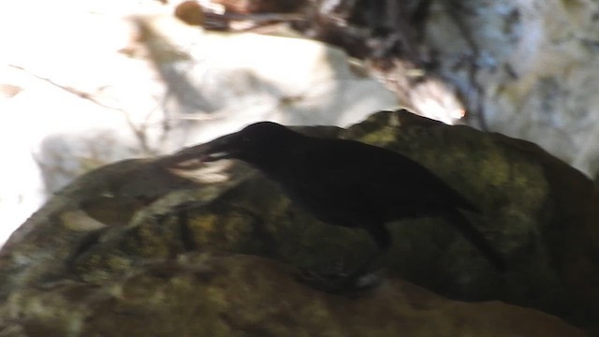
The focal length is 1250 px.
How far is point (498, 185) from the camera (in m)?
1.111
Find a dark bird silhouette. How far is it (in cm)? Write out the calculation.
Location: (345, 181)
Edges: (177, 153), (500, 256)
Size in pixels = sqrt((500 - 177)^2 + (256 - 153)^2) = 339 px
Actual size: about 26.5 cm
Distance = focal length * actual size / size in pixels = 1250 * 26.5 / 339 = 97.7 cm
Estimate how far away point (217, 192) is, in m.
1.122
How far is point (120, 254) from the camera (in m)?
1.050
